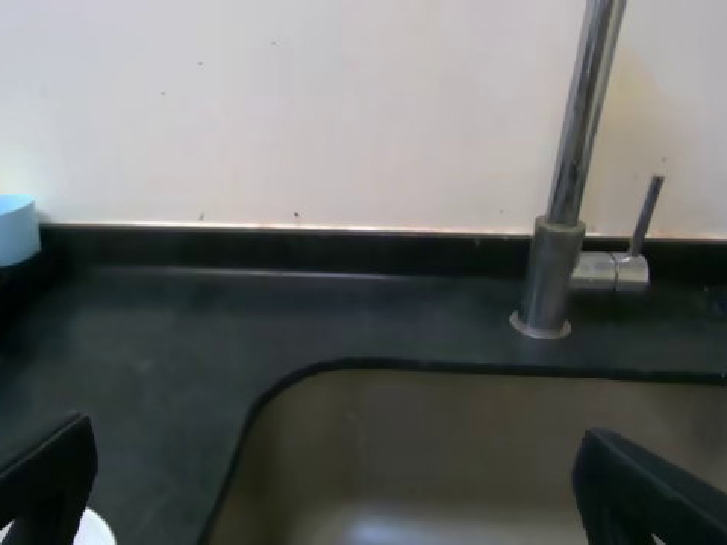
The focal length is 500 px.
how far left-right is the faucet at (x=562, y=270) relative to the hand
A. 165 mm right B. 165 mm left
A
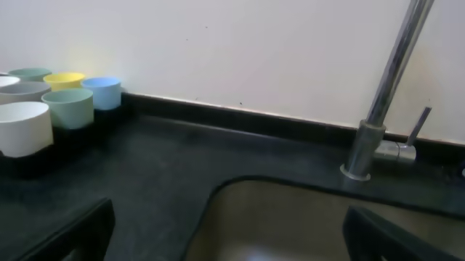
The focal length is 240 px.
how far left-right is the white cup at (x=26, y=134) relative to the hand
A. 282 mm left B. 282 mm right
A
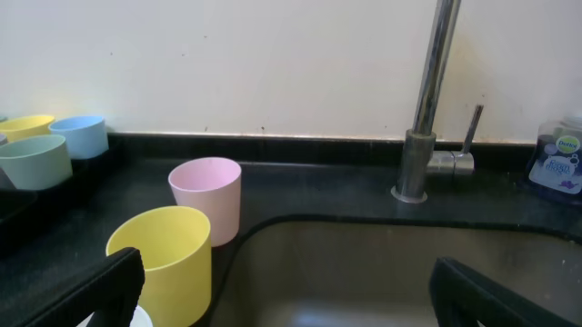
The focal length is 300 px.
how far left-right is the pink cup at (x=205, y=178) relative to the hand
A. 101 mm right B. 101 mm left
B
